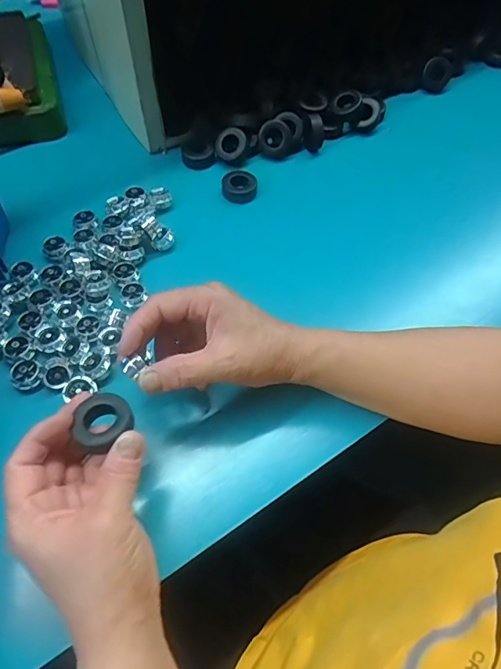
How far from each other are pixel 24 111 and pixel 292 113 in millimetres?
321

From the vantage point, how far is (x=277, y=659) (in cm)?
36.6

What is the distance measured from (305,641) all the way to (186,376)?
0.226 m

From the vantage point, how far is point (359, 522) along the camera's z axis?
20.20 inches

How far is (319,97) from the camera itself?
23.52 inches

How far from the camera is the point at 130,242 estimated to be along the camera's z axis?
437 millimetres

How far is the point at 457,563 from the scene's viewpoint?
238 mm

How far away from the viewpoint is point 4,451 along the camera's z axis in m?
0.344

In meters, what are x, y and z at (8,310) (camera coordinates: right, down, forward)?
(-0.212, -0.021, 0.399)

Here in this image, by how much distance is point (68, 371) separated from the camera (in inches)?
14.27

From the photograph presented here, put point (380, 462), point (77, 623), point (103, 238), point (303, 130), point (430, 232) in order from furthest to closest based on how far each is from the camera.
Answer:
point (430, 232)
point (303, 130)
point (380, 462)
point (103, 238)
point (77, 623)

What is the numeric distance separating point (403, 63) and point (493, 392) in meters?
0.582

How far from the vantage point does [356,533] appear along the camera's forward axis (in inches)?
20.32

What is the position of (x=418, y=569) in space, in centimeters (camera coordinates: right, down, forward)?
(9.6, 13.5, 26.2)

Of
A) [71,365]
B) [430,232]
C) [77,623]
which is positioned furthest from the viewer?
[430,232]

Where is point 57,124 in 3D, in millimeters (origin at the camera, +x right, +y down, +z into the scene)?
(-241, -262, 570)

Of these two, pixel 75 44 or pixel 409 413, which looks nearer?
pixel 409 413

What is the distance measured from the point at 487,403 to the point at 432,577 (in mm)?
130

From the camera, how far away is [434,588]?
23.4 cm

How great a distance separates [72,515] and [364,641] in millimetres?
175

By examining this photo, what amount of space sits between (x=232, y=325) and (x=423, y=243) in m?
0.923

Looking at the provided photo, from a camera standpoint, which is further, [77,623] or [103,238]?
[103,238]

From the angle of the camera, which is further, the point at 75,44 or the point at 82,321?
the point at 75,44
